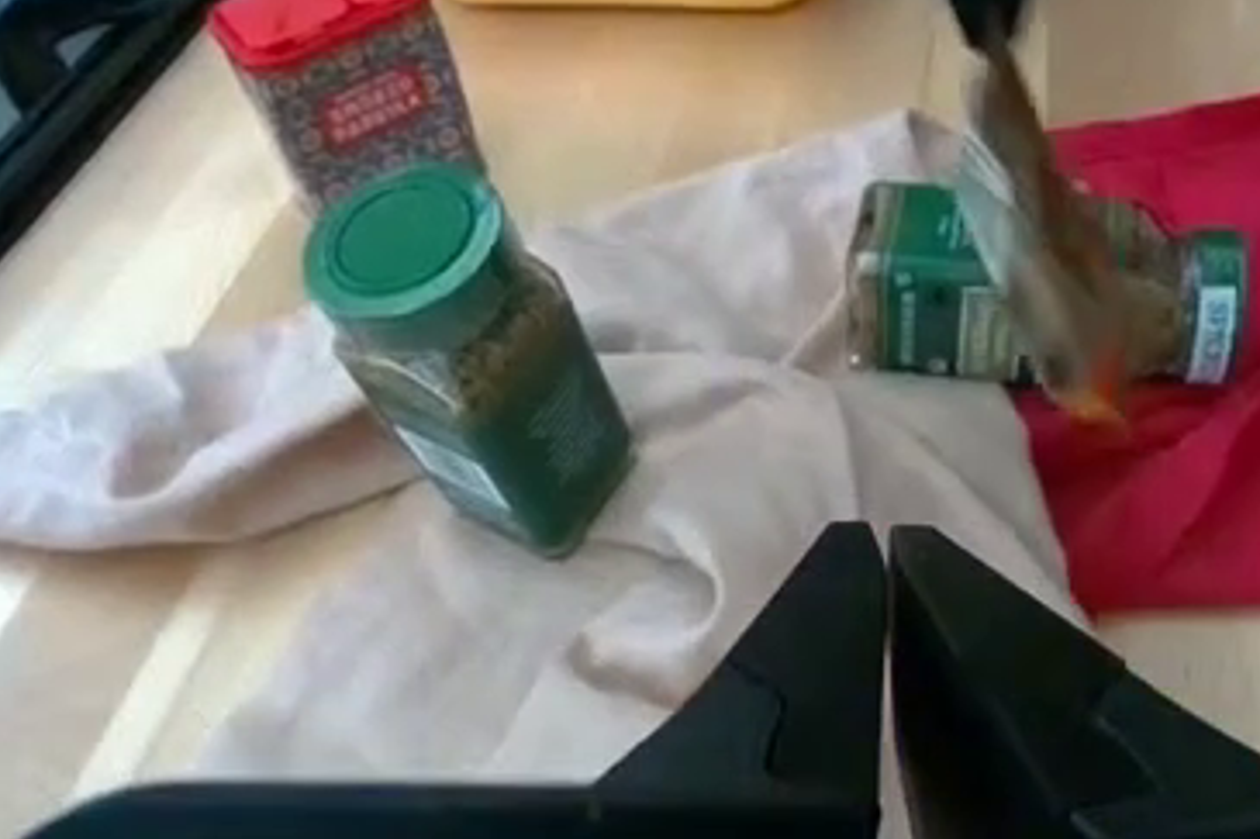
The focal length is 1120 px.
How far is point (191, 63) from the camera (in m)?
0.508
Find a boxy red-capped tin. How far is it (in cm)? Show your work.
Pixel: (346, 74)
Endpoints: (263, 112), (445, 48)
Span in the image = sqrt((445 - 263)^2 + (112 - 48)^2) = 193 px
Real span: about 6.5 cm
Distance = focal length * real span / span in the image = 1120 * 6.5 / 193 = 37.7 cm
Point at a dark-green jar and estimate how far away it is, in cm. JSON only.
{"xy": [933, 309], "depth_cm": 31.2}
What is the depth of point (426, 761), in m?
0.271
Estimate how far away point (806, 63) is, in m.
0.461
